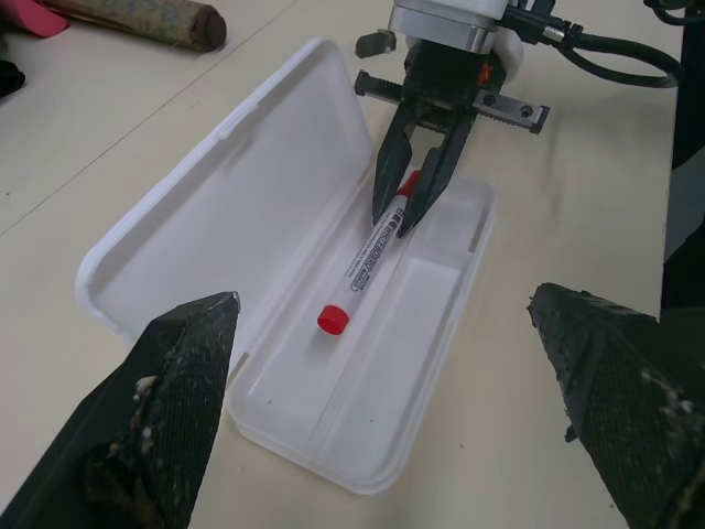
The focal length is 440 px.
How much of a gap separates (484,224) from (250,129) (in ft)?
0.521

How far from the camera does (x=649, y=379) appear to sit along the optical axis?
6.3 cm

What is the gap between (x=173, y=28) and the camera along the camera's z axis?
41.1cm

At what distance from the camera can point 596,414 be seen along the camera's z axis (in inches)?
3.03

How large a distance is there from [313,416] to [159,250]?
0.350ft

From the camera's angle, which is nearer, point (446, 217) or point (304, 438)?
point (304, 438)

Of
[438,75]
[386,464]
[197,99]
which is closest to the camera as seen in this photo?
[386,464]

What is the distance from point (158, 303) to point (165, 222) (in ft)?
0.105

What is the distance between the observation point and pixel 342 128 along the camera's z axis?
270 mm

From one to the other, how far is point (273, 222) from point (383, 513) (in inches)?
5.81

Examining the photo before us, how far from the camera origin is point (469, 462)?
0.203 metres

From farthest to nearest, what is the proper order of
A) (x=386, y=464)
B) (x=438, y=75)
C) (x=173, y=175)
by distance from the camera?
(x=438, y=75) → (x=386, y=464) → (x=173, y=175)

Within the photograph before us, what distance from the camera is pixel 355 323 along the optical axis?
242mm

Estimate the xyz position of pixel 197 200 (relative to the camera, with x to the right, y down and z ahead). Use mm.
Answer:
(-62, -27, 177)

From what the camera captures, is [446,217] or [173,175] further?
[446,217]

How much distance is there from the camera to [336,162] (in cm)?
27.5

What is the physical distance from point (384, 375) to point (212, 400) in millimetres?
151

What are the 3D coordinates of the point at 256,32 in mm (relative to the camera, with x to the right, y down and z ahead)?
(-101, -248, 460)

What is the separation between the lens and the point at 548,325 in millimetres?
95

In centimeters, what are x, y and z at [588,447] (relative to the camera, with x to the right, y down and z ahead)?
(4.3, 3.3, 8.0)

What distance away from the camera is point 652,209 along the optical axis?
11.76 inches

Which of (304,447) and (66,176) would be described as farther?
(66,176)

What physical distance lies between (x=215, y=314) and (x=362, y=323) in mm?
159
